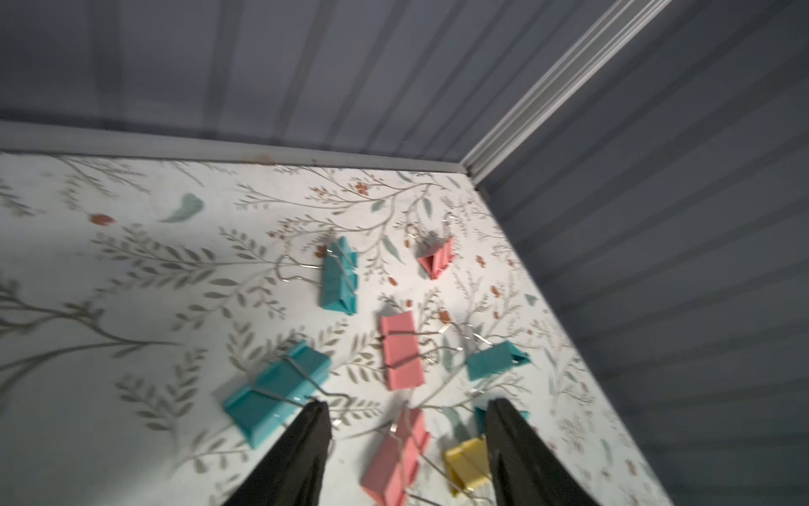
1. Trimming the picture strip by strip from its top, does the blue clip at [257, 412] survive longer than the teal clip at [338, 299]?
A. no B. yes
B.
2. Which sideways error, right or left from the camera's view, does the blue clip at [257, 412] have when the gripper is the reference?
A. right B. left
B.
